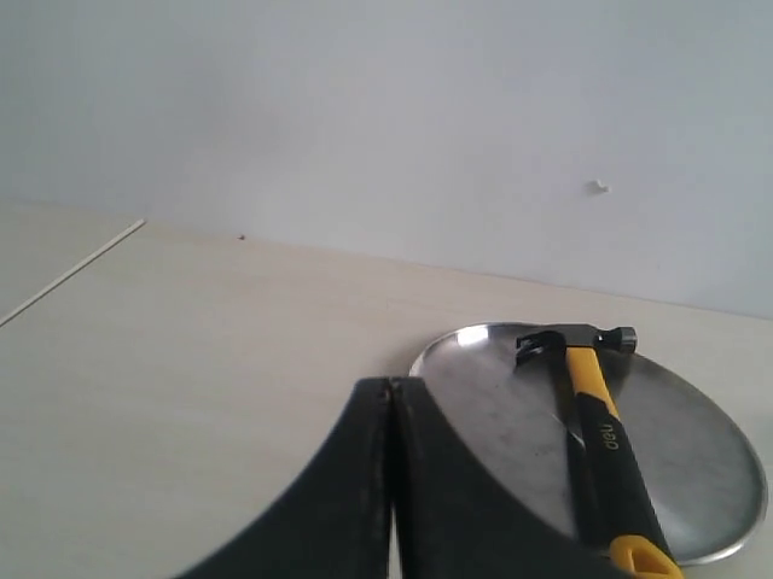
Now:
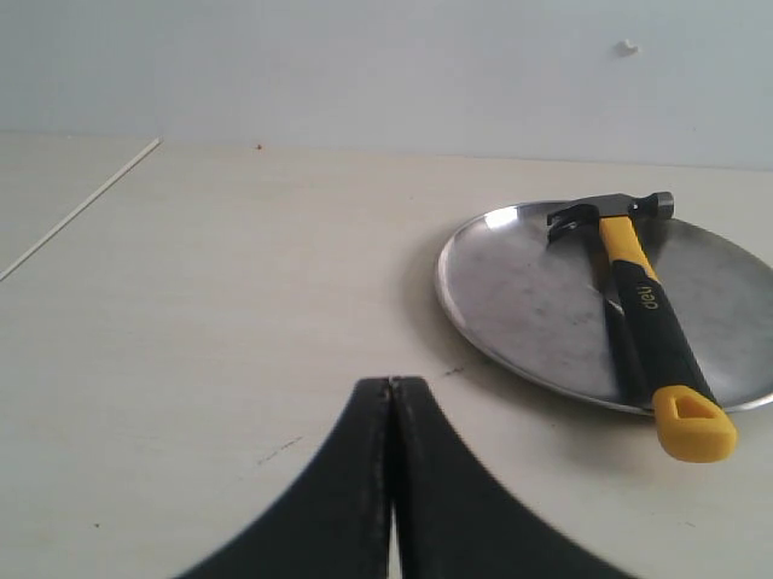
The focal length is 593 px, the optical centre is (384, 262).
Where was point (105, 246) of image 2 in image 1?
[73, 326]
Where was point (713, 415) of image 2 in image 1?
[667, 571]
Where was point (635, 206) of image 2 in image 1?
[600, 338]
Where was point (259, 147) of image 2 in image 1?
[241, 238]
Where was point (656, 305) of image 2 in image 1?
[617, 446]
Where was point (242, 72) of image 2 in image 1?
[235, 167]
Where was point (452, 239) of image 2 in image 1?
[423, 352]
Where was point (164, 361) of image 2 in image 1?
[117, 458]
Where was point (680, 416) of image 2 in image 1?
[636, 570]
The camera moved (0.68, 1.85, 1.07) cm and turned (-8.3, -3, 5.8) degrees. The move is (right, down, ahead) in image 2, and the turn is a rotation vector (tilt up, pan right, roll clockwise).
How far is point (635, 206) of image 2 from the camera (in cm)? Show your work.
In image 1: (600, 338)
Lens distortion: small
Without the rotation = (600, 338) rotated by (8.3, 3, -5.8) degrees = (637, 228)
Shift in y = 228 - 206 = 22 px
Pixels from centre = 228 - 262 = -34 px
Depth = (focal length · move down - pixels from centre · move ahead) / shift = (593 · 1.85 - (-34) · 1.07) / 22 = (1097.05 - (-36.38)) / 22 = 1133.43 / 22 = 51.5 cm
